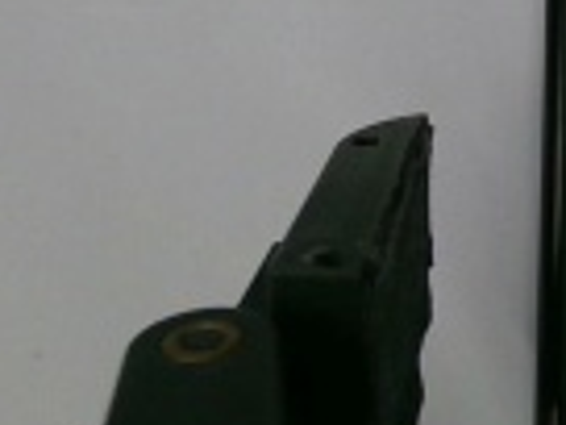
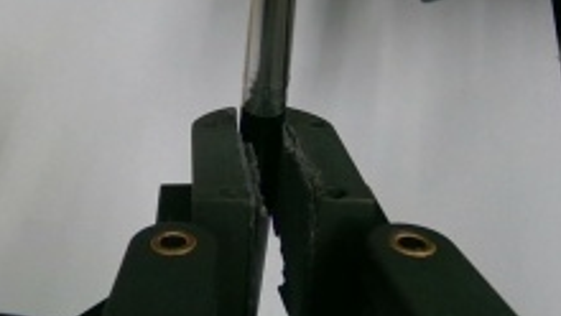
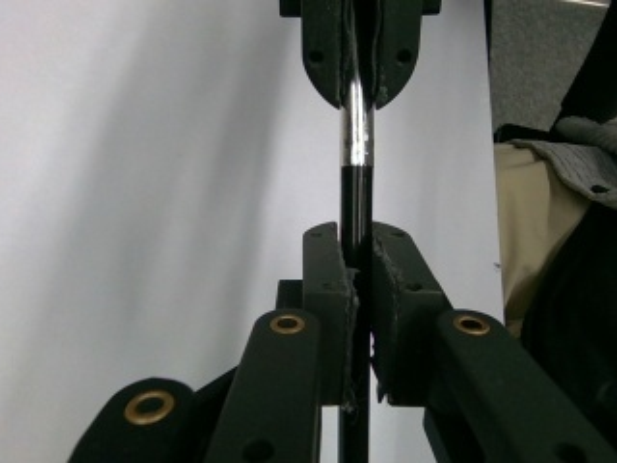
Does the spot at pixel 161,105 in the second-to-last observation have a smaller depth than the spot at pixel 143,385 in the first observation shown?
Nope.
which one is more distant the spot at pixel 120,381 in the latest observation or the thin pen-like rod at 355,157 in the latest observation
The spot at pixel 120,381 in the latest observation.
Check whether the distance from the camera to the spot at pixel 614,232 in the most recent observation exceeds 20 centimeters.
Yep.
